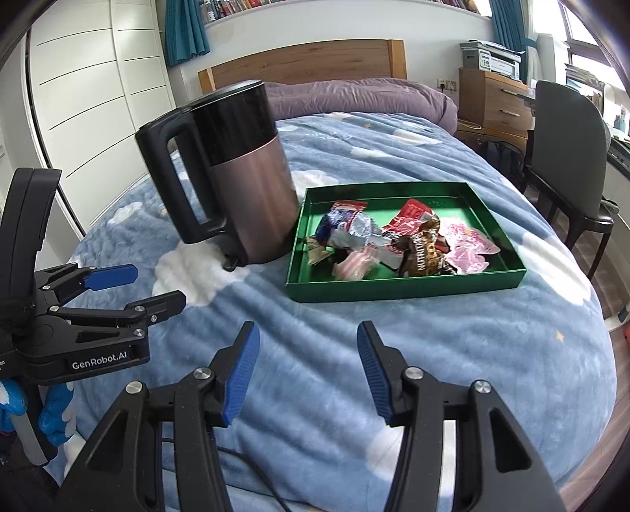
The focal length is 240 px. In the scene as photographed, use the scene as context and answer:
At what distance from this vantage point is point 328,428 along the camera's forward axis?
16.7 cm

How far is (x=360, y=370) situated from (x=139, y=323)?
0.18m

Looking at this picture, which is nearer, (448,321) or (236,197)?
(448,321)

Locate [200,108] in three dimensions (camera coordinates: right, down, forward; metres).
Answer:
(-0.109, -0.157, 0.191)

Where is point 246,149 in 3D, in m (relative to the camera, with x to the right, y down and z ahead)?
(-0.068, -0.126, 0.240)

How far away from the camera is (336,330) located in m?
0.24

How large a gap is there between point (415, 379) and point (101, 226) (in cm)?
89.1

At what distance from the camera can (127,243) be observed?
447mm

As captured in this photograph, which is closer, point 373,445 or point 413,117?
point 373,445

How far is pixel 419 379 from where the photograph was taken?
0.07 m

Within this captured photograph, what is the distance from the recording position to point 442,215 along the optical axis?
0.35 meters

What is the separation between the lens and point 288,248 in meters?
0.35

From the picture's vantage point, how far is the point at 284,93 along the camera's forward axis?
1.13m

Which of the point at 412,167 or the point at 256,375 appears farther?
the point at 412,167

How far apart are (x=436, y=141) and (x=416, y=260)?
23.92 inches

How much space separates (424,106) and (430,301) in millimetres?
1152

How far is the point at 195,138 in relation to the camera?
21.1 centimetres

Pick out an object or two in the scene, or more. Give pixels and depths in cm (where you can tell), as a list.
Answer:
- green tray (406, 285): 24.1 cm
- dark chair (567, 137)
- wooden dresser (492, 102)
